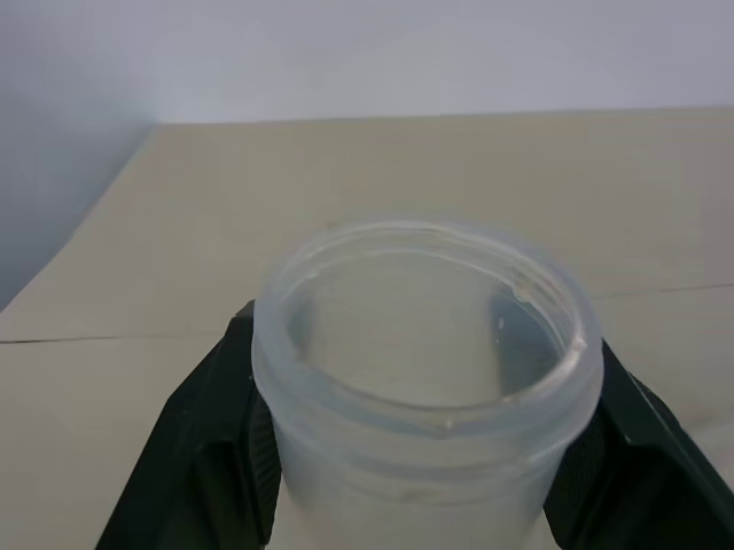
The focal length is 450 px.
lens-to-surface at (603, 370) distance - 68 millimeters.
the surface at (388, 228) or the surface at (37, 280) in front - The surface at (388, 228).
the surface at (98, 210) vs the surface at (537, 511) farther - The surface at (98, 210).
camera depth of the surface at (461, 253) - 78 millimeters.
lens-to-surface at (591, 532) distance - 66 millimeters.
